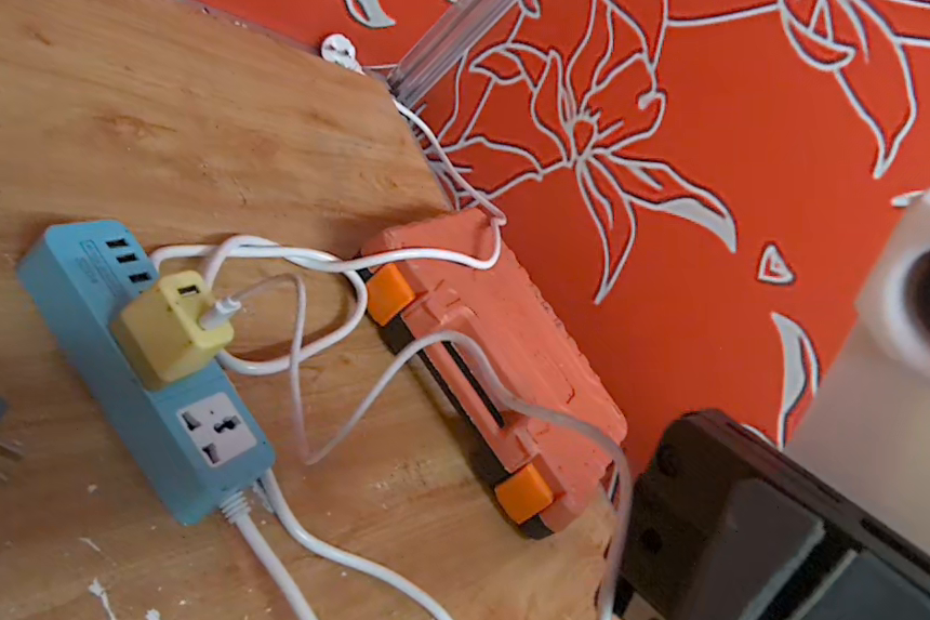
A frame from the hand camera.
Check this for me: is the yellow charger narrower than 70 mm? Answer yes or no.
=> Yes.
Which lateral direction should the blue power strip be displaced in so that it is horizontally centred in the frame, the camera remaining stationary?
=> Right.
